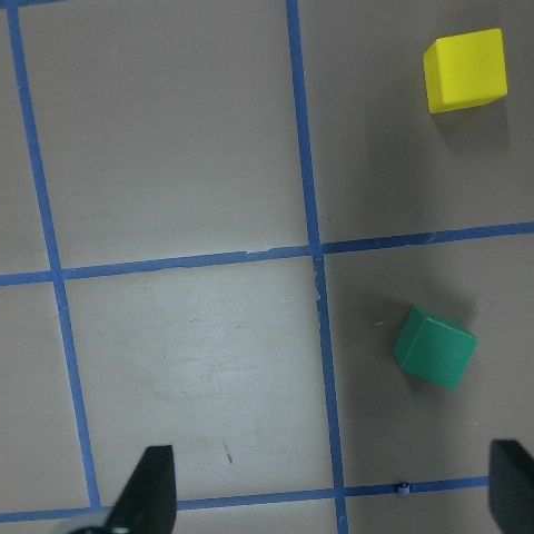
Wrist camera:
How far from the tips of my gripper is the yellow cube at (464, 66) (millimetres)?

approx. 336mm

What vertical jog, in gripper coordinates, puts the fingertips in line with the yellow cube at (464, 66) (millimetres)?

up: 184mm

